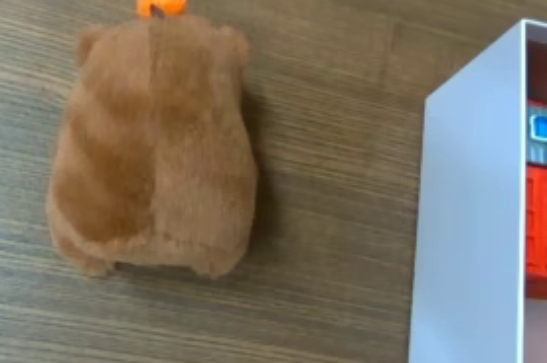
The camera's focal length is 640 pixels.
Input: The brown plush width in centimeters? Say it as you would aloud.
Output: Seven centimetres
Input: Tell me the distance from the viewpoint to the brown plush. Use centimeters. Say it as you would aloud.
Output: Twenty-two centimetres
